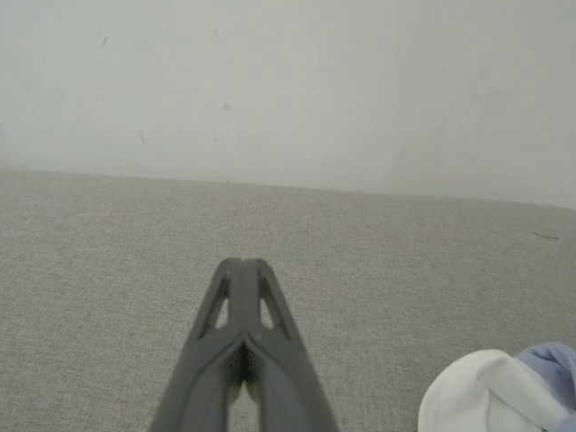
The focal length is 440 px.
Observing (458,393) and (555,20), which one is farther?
(555,20)

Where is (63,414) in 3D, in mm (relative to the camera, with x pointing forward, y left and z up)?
(228, 122, -108)

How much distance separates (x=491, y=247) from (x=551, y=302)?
70 mm

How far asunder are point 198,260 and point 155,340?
86mm

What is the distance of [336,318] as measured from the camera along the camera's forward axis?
30.3 centimetres

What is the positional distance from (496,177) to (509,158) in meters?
0.030

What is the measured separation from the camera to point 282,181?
62.9 centimetres

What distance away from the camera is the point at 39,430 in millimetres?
220

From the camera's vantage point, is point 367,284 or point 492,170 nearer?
point 367,284

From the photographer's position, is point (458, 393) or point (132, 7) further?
point (132, 7)

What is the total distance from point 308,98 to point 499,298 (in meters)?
0.328

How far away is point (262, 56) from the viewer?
1.749 ft

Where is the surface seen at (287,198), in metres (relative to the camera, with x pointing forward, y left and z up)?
(0.452, 0.002, 0.017)

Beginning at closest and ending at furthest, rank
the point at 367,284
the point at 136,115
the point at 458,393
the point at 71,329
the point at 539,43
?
the point at 458,393
the point at 71,329
the point at 367,284
the point at 539,43
the point at 136,115

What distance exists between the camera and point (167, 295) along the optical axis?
0.307m

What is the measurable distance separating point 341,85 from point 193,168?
0.238m

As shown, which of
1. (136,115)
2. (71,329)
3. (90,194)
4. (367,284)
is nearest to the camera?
(71,329)

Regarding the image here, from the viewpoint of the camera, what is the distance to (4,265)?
32.4cm

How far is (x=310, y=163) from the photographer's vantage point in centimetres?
60.9

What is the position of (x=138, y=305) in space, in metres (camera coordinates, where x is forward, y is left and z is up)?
(0.297, 0.103, -0.062)

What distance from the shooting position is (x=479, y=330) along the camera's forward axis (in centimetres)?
30.7

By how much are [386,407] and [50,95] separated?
0.581 meters

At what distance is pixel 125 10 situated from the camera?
514 mm
